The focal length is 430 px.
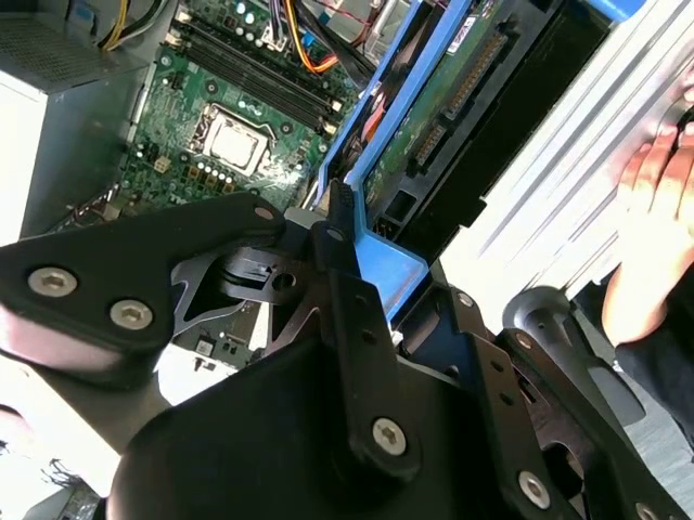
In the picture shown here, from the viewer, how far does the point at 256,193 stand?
43.7 cm

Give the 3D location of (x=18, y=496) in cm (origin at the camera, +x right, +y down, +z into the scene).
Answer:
(-142.5, 104.8, 185.7)

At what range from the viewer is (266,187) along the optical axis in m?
0.434

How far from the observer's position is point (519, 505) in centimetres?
6.4

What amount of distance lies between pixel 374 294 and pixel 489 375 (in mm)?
30

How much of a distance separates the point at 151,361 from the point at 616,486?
89 mm

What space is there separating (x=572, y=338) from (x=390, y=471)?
0.529 meters

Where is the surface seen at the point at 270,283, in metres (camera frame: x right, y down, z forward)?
(-0.019, 0.007, 0.111)

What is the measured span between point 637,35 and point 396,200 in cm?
38.2

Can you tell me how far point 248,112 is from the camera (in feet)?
1.300

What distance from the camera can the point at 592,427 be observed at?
0.096 metres

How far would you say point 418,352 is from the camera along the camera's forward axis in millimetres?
125

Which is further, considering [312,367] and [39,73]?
[39,73]

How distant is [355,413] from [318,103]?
1.169ft

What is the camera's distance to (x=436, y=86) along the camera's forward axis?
0.136m

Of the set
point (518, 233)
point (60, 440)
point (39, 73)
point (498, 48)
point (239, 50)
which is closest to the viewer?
point (60, 440)

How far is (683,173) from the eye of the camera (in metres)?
0.384

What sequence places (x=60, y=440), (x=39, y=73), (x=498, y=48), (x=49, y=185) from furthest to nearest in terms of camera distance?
(x=49, y=185)
(x=39, y=73)
(x=498, y=48)
(x=60, y=440)

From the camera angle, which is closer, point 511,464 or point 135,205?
point 511,464

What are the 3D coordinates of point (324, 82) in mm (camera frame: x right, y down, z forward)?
(-18, -151, 372)

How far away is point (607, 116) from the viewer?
16.27 inches

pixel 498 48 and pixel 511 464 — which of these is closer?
pixel 511 464

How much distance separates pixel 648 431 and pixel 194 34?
232.5 centimetres
